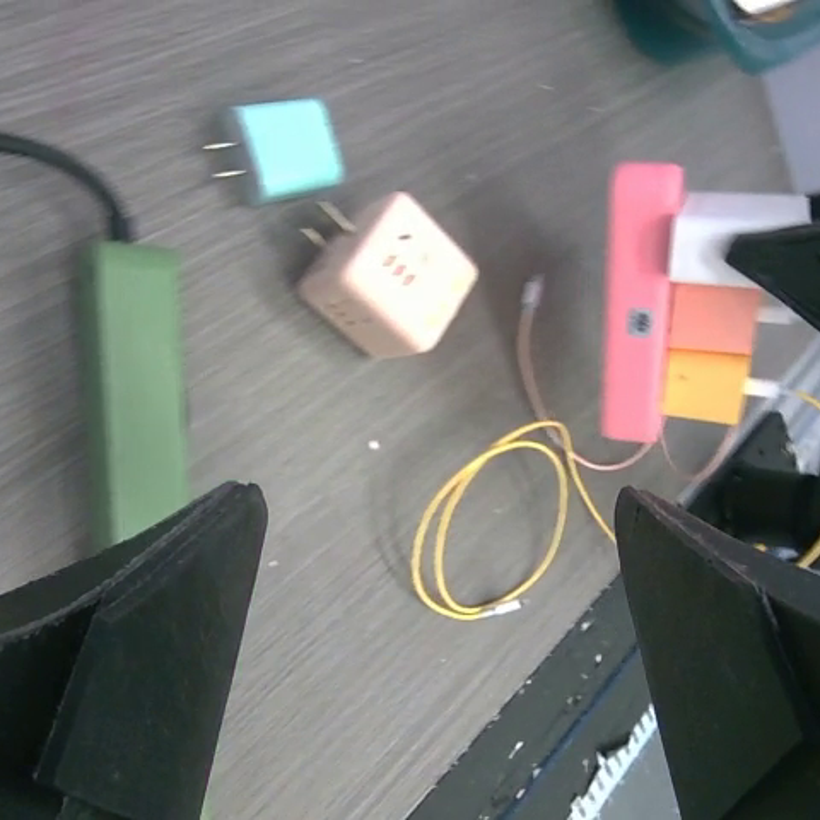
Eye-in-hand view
1. If this image had been mistakenly mirrored left-to-right, on which side of the green power strip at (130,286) would the pink socket block at (646,188) appear, left or right?
left
2. If the pink socket block at (646,188) started tipping sideways toward the green power strip, which side of the pink socket block at (646,188), right or left as the camera sees it, would need a brace?
left
